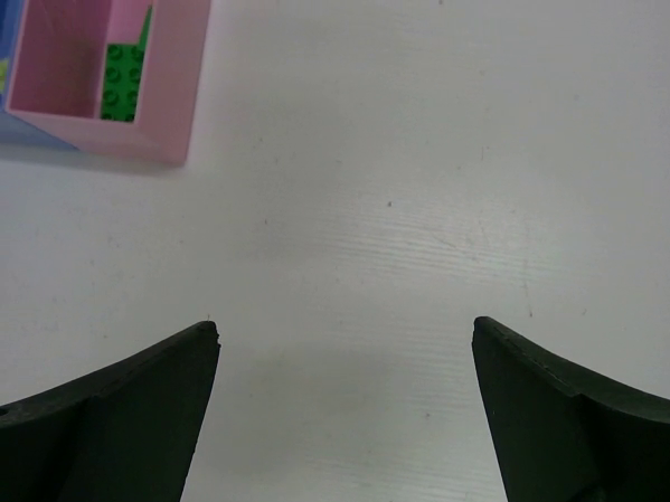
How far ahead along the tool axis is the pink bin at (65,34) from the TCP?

Approximately 20.9 centimeters

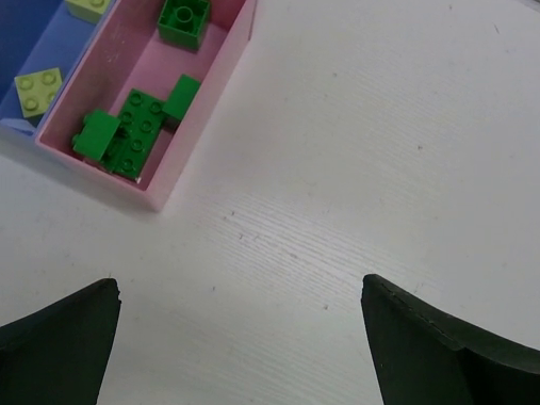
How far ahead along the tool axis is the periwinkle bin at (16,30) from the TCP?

Approximately 21.7 centimeters

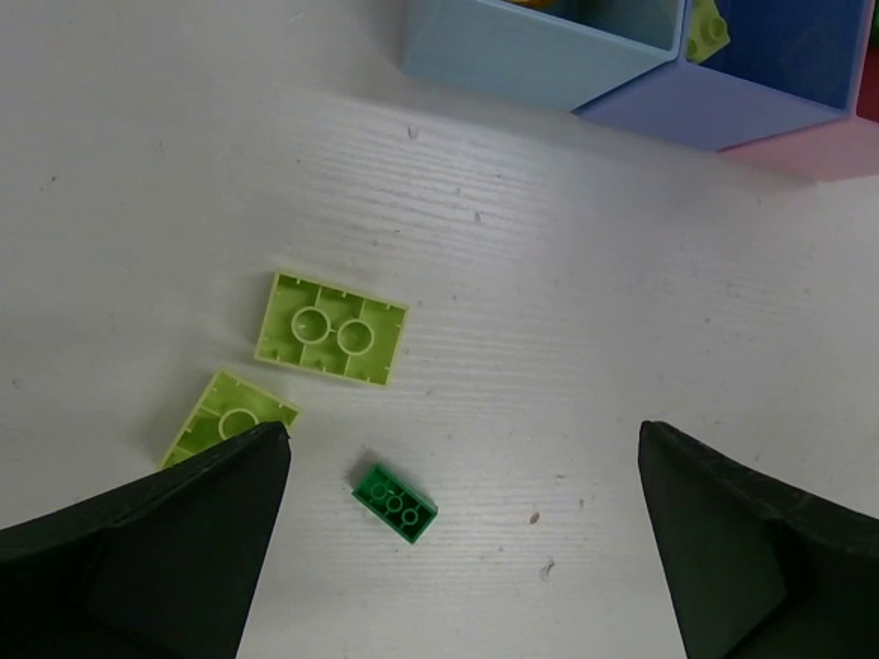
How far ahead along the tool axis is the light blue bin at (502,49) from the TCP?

Approximately 11.6 centimeters

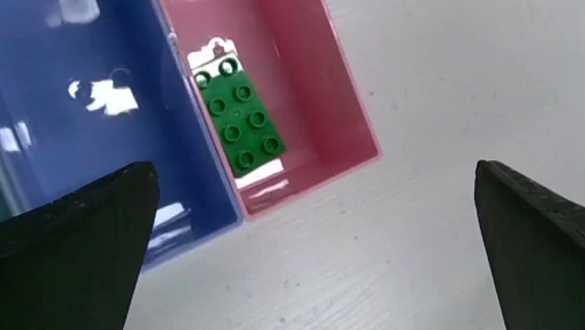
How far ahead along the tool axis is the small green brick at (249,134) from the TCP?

Approximately 9.3 centimeters

